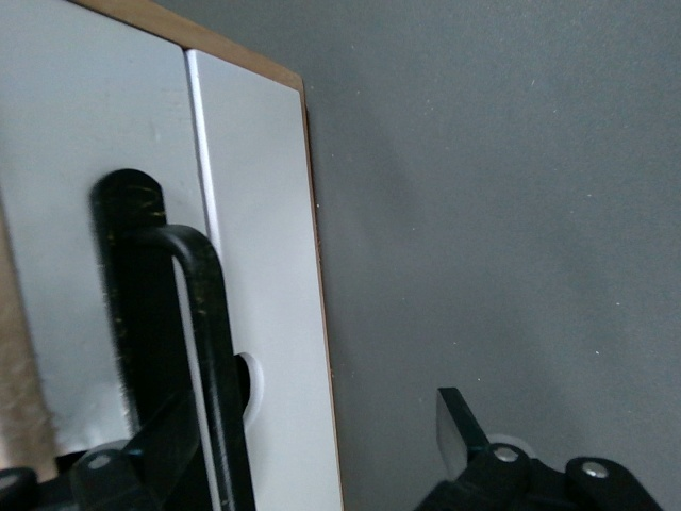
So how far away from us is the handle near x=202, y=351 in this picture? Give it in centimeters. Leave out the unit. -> 14.0
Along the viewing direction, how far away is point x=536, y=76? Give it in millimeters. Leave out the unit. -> 231
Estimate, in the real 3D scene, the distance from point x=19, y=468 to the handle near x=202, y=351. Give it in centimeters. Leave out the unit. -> 5.4
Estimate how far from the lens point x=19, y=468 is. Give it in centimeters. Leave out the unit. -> 10.4
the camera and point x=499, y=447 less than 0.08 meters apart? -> no
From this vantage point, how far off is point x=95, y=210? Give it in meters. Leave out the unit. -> 0.136
